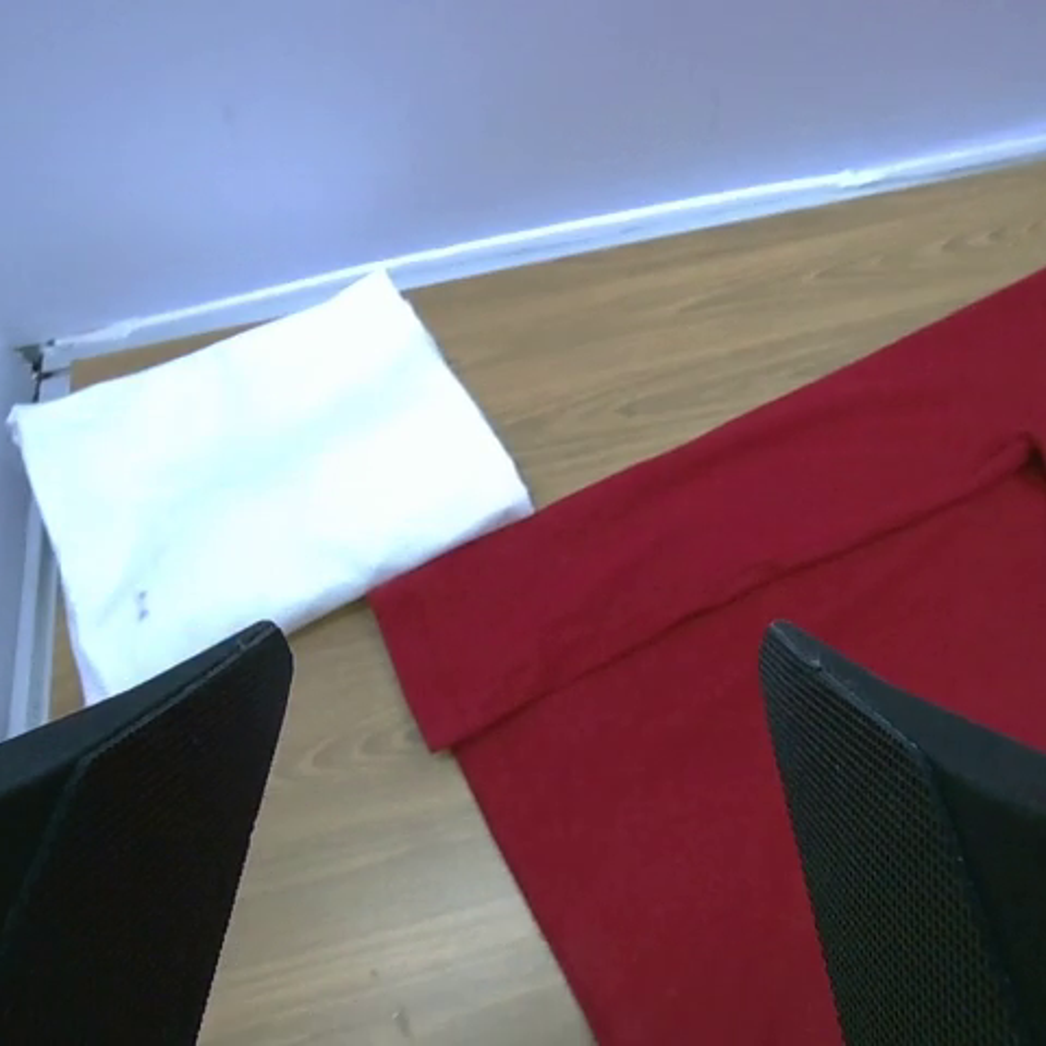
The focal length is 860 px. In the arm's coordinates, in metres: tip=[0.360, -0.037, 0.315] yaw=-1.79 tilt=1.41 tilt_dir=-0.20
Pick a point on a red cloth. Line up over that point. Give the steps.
Red cloth: at (996, 511)
Going straight down, the gripper lands at: (584, 888)
Offset right in the picture ≈ 0.237 m
Offset up in the picture ≈ 0.196 m
Picture right, in the arm's axes = (cos(yaw), sin(yaw)) = (cos(-1.79), sin(-1.79)) = (-0.217, -0.976)
Picture up, in the arm's axes = (-sin(yaw), cos(yaw)) = (0.976, -0.217)
Move = offset right × picture right + offset up × picture up = 0.237 × (-0.217, -0.976) + 0.196 × (0.976, -0.217) = (0.140, -0.274) m
New position = tip + move = (0.360, -0.037) + (0.140, -0.274) = (0.500, -0.311) m
Length of the move = √(0.140² + (-0.274)²) = 0.308 m
Already lined up (within 0.02 m)? 0.308 ≥ 0.02, so no
